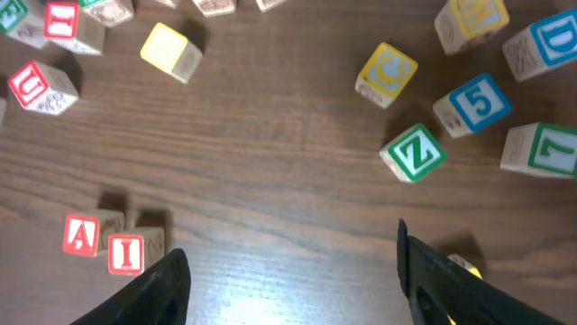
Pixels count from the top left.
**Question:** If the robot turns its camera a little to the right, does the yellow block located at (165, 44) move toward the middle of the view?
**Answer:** No.

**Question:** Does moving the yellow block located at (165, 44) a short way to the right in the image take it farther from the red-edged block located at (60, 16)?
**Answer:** Yes.

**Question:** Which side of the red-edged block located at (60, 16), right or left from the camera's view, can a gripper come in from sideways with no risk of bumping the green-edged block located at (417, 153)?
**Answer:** Left.

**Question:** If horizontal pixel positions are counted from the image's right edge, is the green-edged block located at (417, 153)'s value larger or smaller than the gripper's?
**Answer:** Smaller.

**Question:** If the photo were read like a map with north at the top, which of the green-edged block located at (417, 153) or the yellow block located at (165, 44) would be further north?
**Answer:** The yellow block.

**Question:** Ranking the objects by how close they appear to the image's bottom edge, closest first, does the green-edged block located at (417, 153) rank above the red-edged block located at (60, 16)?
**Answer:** Yes.

